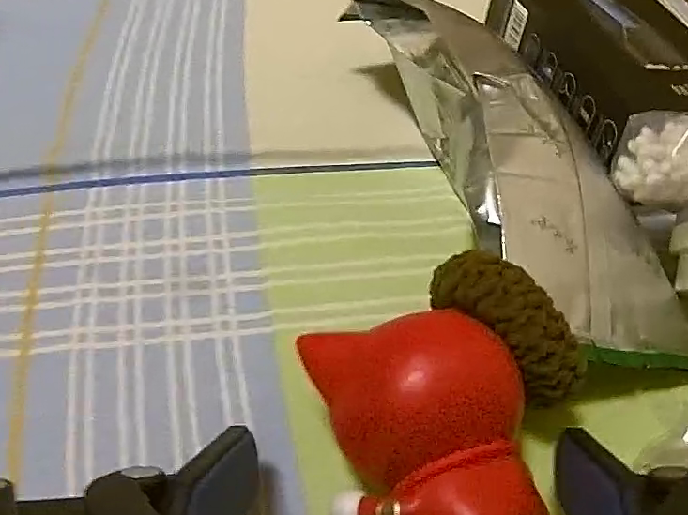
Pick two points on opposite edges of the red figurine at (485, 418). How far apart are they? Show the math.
Real size ≈ 6.0 cm
Edges: (364, 481), (580, 369)
Apparent size = sqrt((580 - 364)^2 + (481 - 369)^2) = 243 px
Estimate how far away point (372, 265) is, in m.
0.230
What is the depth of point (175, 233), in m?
0.227
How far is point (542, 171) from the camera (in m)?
0.206
